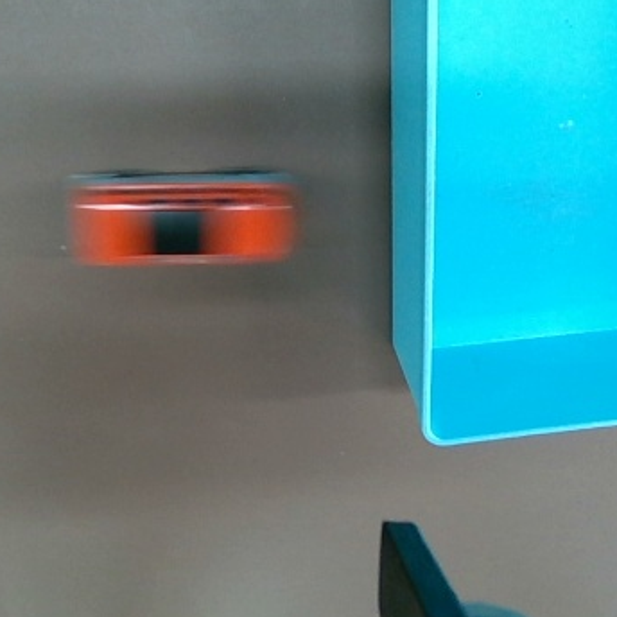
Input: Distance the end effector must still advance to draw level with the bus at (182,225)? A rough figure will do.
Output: 26 centimetres
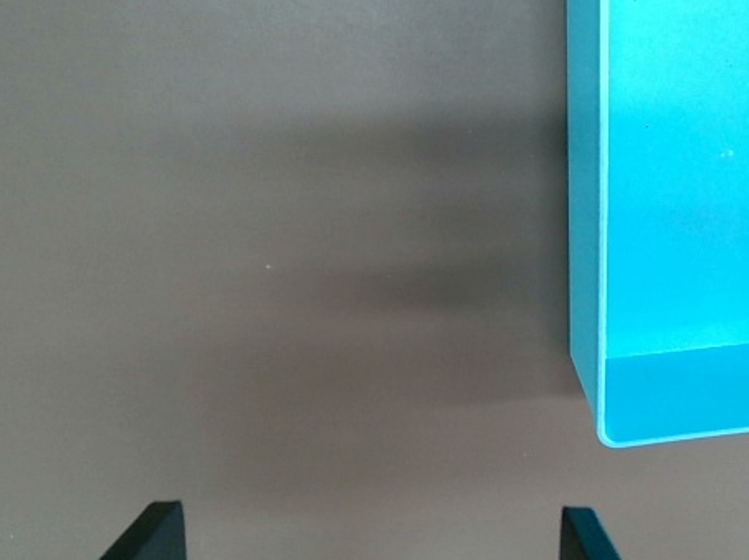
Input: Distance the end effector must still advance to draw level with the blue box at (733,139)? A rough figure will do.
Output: 30 centimetres
